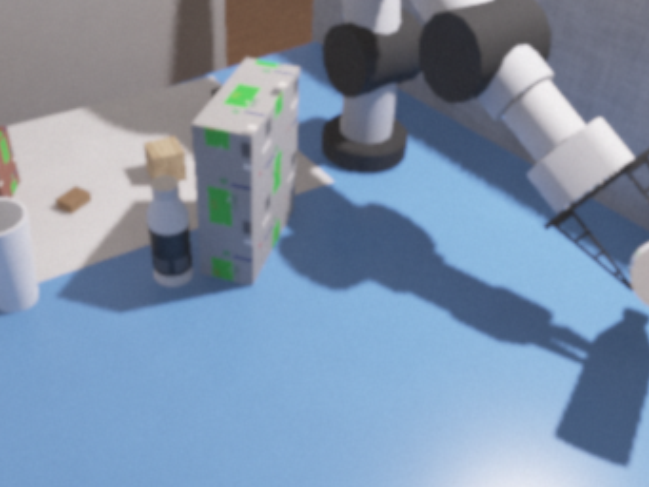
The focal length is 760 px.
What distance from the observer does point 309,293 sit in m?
0.872

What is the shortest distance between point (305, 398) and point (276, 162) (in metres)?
0.274

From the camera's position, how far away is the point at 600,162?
0.758 m

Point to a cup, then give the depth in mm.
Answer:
[2, 252], 760 mm

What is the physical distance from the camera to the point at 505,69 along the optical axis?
2.573ft

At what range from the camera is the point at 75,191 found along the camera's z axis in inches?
38.47

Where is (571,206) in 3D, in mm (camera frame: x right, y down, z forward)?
(254, -37, 790)

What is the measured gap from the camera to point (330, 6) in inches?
52.67

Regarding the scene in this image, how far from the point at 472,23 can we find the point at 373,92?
26.8 centimetres

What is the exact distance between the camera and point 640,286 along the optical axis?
0.684 m

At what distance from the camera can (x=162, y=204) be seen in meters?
0.805

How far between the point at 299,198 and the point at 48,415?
0.444m

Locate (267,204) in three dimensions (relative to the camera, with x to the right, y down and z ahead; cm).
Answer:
(-6.5, -4.4, 86.2)

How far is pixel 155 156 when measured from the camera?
996mm
